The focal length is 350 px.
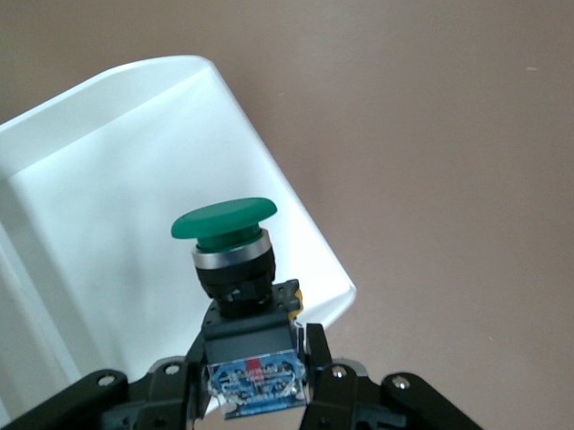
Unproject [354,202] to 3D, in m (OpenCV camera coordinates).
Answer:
(0.076, -0.014, 0.396)

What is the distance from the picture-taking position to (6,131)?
0.885 feet

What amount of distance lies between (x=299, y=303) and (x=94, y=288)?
0.249m

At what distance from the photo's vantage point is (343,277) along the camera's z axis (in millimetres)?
311

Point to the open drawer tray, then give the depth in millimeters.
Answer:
(105,178), 325 millimeters

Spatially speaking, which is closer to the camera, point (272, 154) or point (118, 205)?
point (118, 205)

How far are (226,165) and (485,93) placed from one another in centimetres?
31.9

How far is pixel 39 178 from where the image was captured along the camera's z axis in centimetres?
32.0

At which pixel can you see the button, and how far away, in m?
(227, 237), 0.125 m

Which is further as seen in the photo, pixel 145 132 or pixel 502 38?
pixel 502 38

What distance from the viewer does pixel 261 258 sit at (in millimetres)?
126

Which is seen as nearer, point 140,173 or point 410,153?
point 140,173

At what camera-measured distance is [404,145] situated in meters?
0.405

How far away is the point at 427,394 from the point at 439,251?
31.4cm

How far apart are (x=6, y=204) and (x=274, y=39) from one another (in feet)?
1.073

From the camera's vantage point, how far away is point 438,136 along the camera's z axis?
406 millimetres

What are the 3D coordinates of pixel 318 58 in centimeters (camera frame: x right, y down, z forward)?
(3.7, -18.6, 41.7)

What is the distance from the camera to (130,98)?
0.319m

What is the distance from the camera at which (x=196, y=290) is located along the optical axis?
0.311 meters
